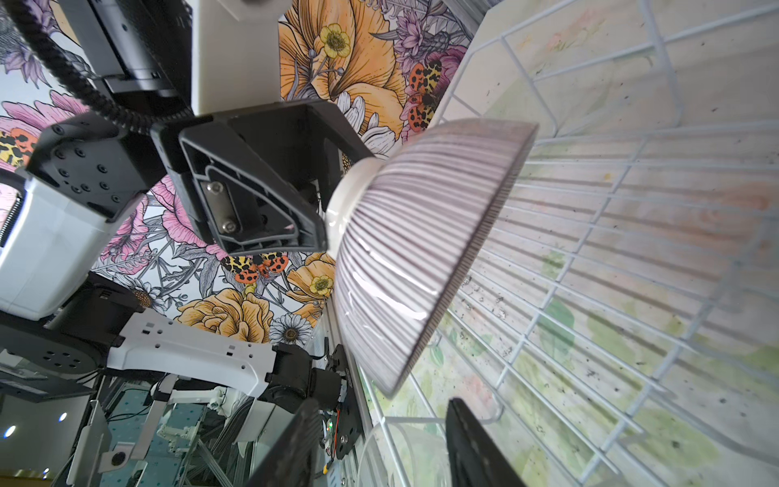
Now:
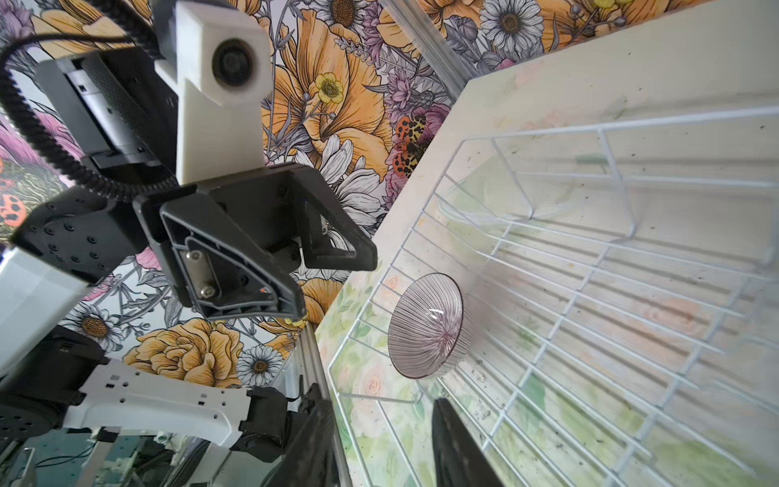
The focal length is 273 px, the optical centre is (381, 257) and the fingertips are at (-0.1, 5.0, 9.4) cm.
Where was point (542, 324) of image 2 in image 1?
[570, 244]
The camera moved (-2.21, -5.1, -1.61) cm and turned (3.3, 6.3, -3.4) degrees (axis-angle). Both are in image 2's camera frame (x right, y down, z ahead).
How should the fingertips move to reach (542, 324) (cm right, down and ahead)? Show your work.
Same point in image 1: (570, 244)
Lens distortion: small, but non-square pixels can throw off triangulation
Depth by eye ≈ 28.7 cm
Right of the camera ≈ 16.9 cm
Down from the camera ≈ 6.5 cm
From the fingertips = (right, down, depth) - fingertips = (16.9, 6.5, 28.7) - (-0.1, 5.0, 9.4) = (17.0, 1.5, 19.3) cm
Is that point where the fingertips would close? no
